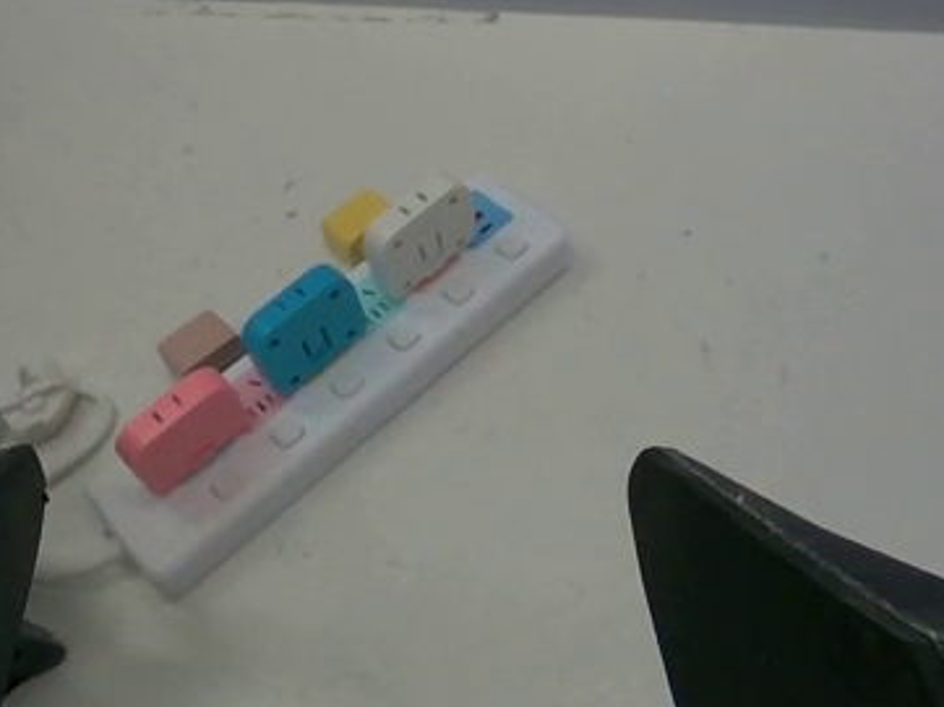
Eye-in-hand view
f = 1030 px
In standard image pixel coordinates, would the check x(the long white power strip) > x(the white plug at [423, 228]) pass?
No.
In a mirrored, selfie-style preview of this shot, which way from the long white power strip is the white plug: left or right?
Left.
